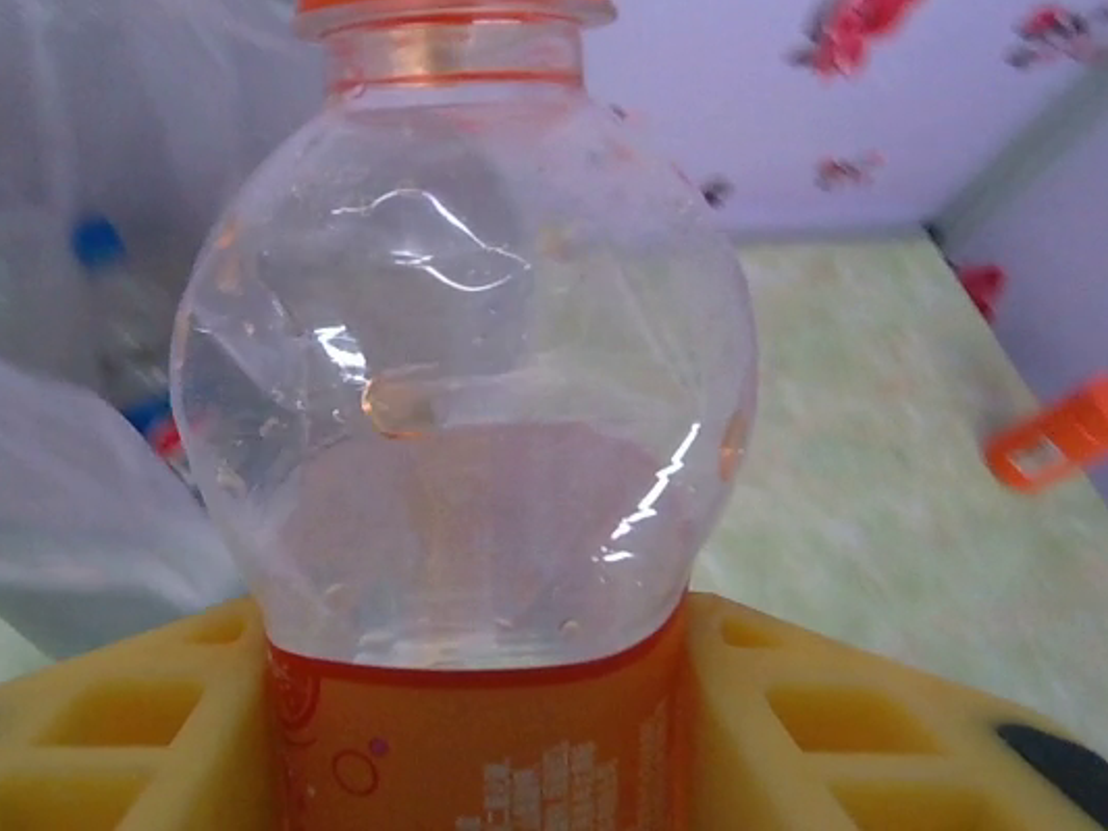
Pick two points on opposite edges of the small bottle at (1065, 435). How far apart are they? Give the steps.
Actual size ≈ 5.0 cm
Edges: (1051, 407), (1083, 468)
Size in the image = sqrt((1083 - 1051)^2 + (468 - 407)^2) = 69 px
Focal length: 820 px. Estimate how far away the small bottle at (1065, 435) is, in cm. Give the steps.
Distance from the camera = focal length * actual size / size in the image = 820 * 5.0 / 69 = 59.4 cm
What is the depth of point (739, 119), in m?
0.68
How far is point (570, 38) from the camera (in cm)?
7.9
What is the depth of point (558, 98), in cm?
7.8
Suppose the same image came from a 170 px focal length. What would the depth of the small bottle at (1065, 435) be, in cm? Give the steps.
Distance from the camera = focal length * actual size / size in the image = 170 * 5.0 / 69 = 12.3 cm
